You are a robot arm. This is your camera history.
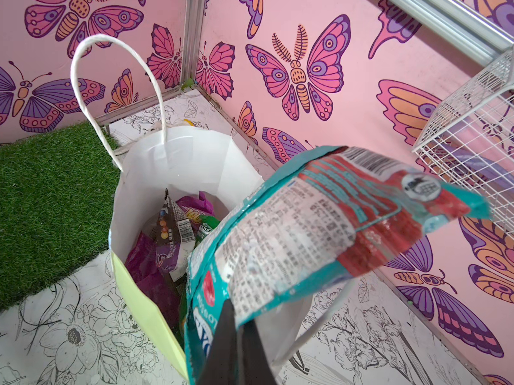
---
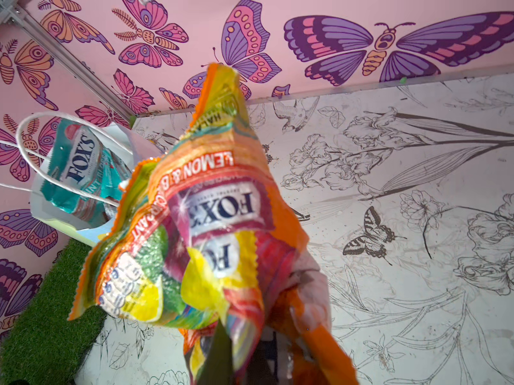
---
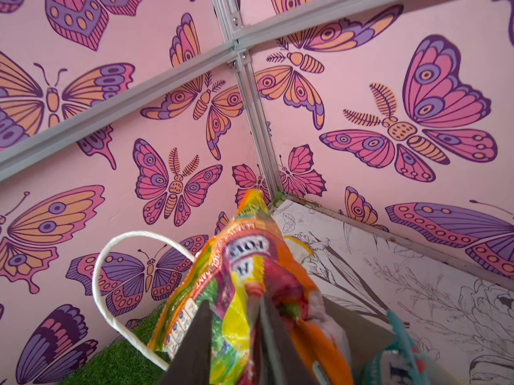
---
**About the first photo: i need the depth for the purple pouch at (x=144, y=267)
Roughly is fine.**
0.27 m

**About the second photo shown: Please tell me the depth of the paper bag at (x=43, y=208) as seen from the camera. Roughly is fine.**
0.28 m

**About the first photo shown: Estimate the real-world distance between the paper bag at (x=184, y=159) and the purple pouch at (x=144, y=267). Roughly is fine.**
0.14 m

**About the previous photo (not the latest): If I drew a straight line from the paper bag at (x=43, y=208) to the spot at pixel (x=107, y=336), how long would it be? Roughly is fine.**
0.34 m

